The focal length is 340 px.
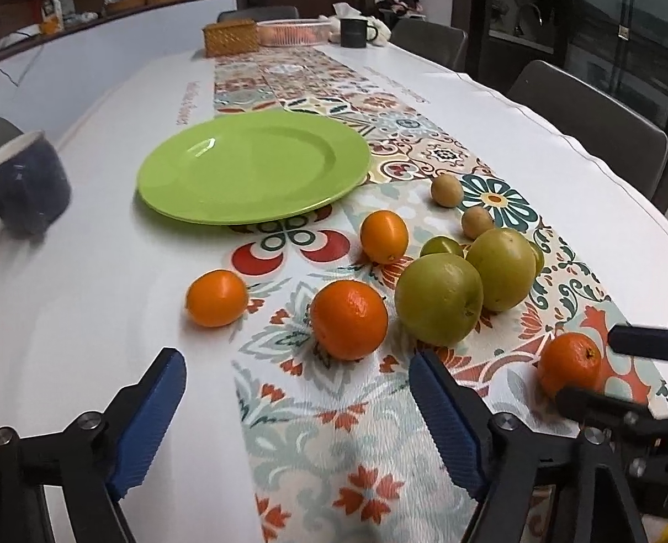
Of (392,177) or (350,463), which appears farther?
(392,177)

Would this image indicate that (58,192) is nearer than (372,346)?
No

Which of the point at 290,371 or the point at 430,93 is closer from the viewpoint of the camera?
the point at 290,371

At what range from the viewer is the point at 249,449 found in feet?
0.46

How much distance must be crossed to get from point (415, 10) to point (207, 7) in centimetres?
132.9

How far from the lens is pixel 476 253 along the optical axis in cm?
18.9

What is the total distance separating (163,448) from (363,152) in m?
0.28

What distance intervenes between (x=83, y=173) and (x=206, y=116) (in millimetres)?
193

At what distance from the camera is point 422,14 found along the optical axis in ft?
5.73

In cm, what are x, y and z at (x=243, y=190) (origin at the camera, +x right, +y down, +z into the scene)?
(-7.7, -6.9, 27.7)

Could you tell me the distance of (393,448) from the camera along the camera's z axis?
14.4 cm

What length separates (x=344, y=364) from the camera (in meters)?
0.17

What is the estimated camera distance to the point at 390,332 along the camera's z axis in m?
0.19

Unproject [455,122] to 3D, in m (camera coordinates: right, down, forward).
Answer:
(0.180, -0.211, 0.436)

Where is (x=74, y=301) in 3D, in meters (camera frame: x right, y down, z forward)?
(-0.182, 0.023, 0.189)

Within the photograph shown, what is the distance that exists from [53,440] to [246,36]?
1.03 m

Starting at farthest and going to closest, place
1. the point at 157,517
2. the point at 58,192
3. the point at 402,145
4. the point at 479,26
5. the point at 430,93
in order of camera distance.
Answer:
the point at 479,26
the point at 430,93
the point at 402,145
the point at 58,192
the point at 157,517

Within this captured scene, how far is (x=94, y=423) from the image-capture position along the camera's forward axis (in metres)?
0.06

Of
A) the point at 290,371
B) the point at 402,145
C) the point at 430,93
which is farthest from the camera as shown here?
the point at 430,93

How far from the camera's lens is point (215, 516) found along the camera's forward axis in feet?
0.38

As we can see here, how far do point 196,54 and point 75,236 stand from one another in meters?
0.94

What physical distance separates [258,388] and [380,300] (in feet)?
0.25

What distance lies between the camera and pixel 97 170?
320 mm
